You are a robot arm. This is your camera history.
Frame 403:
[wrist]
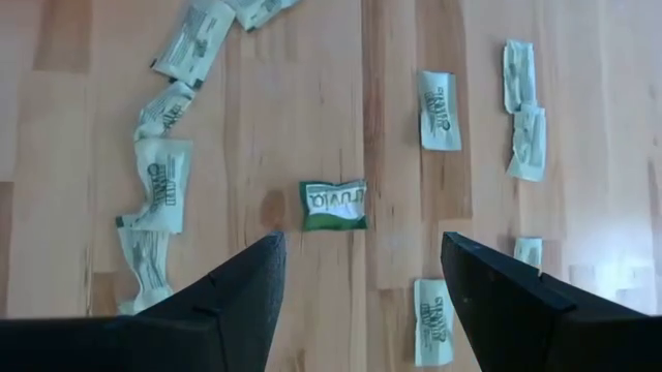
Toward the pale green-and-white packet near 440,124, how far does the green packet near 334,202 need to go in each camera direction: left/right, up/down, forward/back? Right 3.2 inches; up 2.3 inches; forward 0.9 inches.
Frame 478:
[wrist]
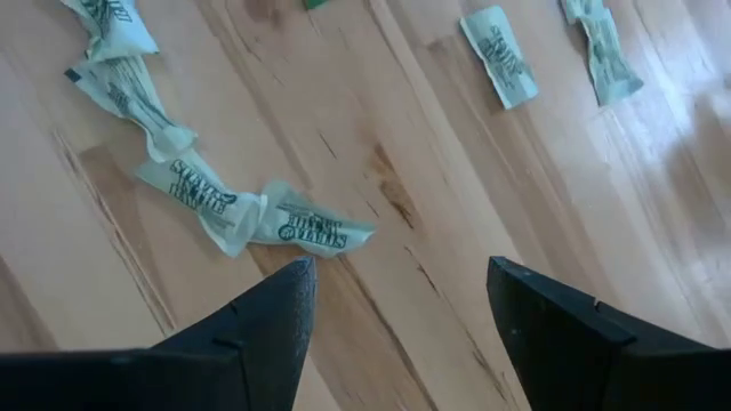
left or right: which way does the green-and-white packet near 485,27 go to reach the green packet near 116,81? Left.
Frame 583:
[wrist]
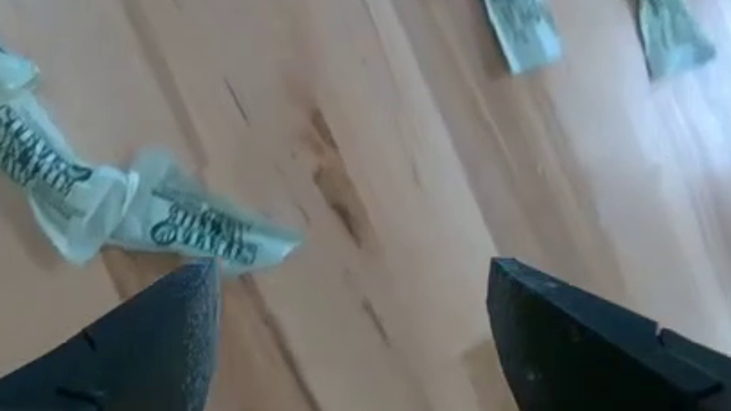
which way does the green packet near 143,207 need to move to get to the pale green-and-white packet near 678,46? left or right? Right.
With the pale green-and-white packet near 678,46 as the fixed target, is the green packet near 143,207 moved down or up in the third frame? Up.
